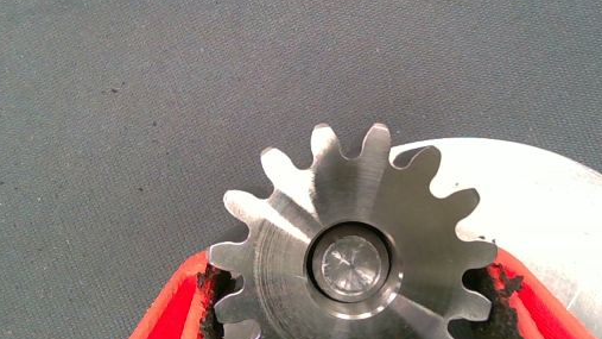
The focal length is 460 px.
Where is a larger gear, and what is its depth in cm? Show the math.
Pixel: (353, 271)
Endpoints: (231, 272), (482, 267)
Apparent size = sqrt((482 - 231)**2 + (272 - 267)**2) = 251 px
True size ~ 4.3 cm
Distance = focal length * true size / apparent size = 460 * 4.3 / 251 = 7.9 cm
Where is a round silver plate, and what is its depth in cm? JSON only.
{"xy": [585, 218], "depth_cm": 11.0}
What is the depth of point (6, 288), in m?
0.116
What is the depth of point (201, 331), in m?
0.072
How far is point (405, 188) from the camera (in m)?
0.078
